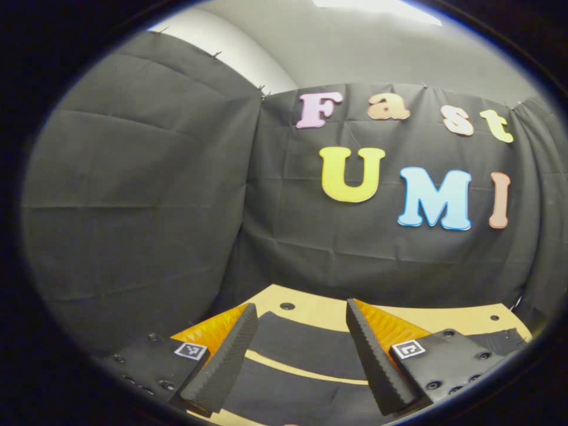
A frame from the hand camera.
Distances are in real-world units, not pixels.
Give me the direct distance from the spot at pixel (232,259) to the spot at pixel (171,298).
0.608 m.
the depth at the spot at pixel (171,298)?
0.874 m.
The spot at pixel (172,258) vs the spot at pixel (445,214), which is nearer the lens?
The spot at pixel (445,214).
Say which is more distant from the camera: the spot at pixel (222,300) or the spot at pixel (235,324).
The spot at pixel (222,300).
